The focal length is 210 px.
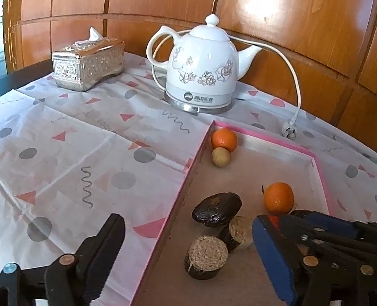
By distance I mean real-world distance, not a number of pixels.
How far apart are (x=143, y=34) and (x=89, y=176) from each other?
507 mm

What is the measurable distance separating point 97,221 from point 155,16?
0.568 metres

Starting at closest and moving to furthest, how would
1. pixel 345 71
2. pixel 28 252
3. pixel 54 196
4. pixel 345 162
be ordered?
pixel 28 252 < pixel 54 196 < pixel 345 162 < pixel 345 71

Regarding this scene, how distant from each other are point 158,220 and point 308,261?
0.168m

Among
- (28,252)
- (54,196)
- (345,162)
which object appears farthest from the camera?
(345,162)

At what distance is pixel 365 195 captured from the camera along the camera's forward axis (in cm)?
30.5

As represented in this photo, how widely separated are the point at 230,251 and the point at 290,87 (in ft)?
1.453

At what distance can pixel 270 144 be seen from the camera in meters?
0.325

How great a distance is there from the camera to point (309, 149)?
362 millimetres

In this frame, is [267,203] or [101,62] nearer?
[267,203]

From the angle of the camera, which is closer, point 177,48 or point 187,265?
point 187,265

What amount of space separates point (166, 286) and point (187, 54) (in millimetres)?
361

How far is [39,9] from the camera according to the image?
0.650 m

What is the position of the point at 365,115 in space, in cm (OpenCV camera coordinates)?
(46.0, -10.1, 40.5)

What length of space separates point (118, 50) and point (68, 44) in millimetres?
411

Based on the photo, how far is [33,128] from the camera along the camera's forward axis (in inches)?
11.77

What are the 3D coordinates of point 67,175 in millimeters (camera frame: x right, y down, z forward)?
(-152, 27, 237)

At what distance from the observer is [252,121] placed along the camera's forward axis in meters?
0.422

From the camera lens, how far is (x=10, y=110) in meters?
0.331

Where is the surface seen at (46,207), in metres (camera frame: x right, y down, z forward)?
(-0.158, 0.059, 0.192)

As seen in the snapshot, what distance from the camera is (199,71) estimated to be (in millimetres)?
366

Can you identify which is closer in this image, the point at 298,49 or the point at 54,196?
the point at 54,196

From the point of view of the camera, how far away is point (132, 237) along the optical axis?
190 millimetres
